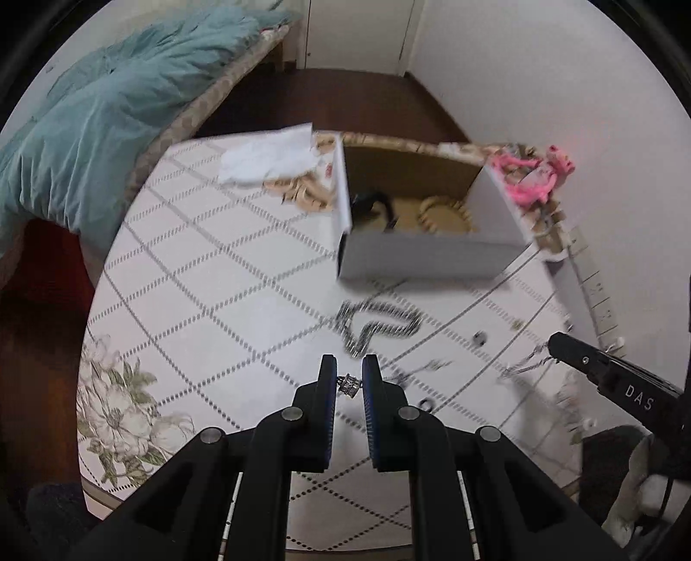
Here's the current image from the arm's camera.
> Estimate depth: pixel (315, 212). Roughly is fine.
Around 28cm
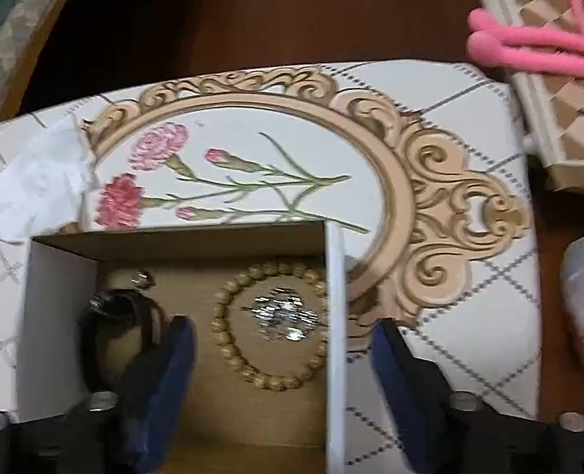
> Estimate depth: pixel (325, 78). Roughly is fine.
Around 26cm
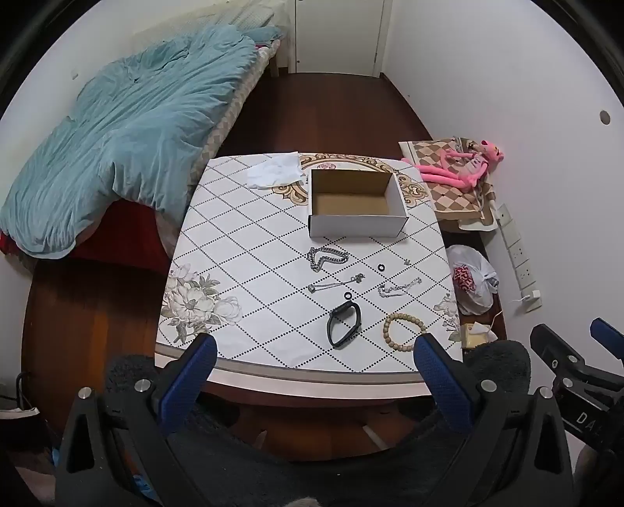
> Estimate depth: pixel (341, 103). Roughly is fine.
Around 155cm
